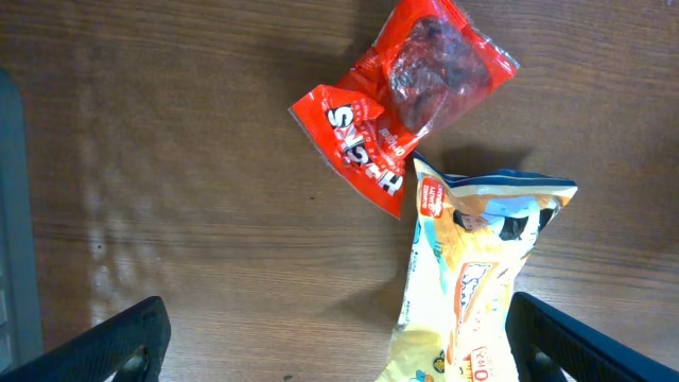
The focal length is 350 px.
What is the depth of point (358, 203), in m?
0.30
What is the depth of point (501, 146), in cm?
29.3
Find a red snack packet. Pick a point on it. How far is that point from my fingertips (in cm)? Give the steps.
Where the fingertips would meet: at (337, 314), depth ≈ 9.5 cm
Red snack packet: at (432, 68), depth ≈ 24.2 cm
Forward = object depth - fingertip depth = 24.2 - 9.5 = 14.7 cm
Right of the fingertips ≈ 6.5 cm
Down from the fingertips ≈ -12.1 cm
Total distance = sqrt(forward^2 + right^2 + down^2) = sqrt(14.7^2 + 6.5^2 + (-12.1)^2) = 20.1 cm
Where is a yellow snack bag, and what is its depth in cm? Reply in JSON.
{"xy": [484, 213], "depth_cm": 24.6}
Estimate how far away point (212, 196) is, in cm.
29.3
